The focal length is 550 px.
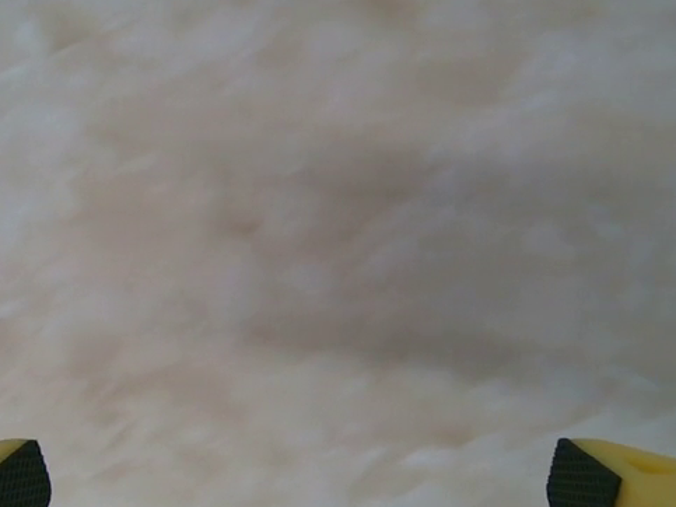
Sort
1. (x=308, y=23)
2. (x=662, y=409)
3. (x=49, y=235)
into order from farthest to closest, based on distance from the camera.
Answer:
(x=308, y=23) > (x=49, y=235) > (x=662, y=409)

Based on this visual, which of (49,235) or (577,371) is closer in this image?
(577,371)

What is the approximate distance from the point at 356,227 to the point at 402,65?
0.268 ft

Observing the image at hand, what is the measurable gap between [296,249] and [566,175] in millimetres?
118

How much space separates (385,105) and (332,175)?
4.1cm

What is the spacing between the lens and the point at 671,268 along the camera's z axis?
8.87 inches

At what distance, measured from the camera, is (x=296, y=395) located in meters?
0.215

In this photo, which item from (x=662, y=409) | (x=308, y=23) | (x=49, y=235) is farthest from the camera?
(x=308, y=23)

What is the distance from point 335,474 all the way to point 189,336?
0.260ft

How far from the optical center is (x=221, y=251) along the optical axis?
0.234m

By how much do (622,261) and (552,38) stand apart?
10.7 centimetres

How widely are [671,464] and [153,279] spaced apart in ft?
0.646

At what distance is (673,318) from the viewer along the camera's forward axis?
0.220 metres

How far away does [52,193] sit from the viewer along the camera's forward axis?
0.244 meters

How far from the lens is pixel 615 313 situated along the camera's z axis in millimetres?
221

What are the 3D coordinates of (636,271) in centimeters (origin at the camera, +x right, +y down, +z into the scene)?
(11.7, 0.7, 22.5)

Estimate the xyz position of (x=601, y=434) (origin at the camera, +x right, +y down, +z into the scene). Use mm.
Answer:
(96, 67, 208)

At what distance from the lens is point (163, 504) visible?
0.671 ft

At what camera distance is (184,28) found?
268 mm

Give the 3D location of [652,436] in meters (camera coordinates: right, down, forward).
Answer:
(0.115, 0.067, 0.207)

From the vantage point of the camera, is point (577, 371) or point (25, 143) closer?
point (577, 371)

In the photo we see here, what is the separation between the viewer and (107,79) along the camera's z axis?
26.1 centimetres

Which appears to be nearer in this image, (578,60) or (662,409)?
(662,409)
